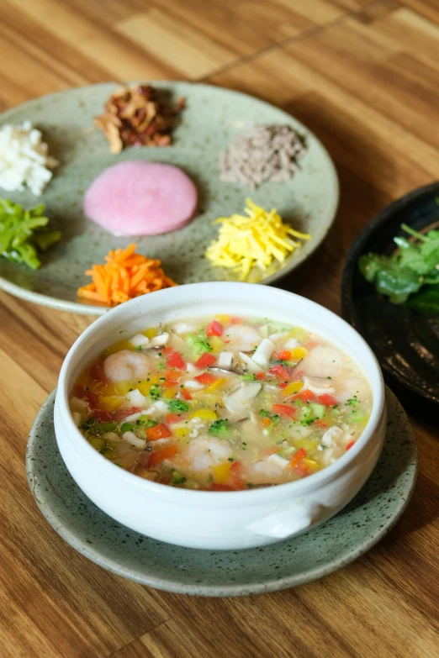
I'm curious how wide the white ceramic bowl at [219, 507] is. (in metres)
About 0.132 metres.
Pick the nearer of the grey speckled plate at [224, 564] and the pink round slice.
The grey speckled plate.
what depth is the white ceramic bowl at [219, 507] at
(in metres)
About 0.480 metres.
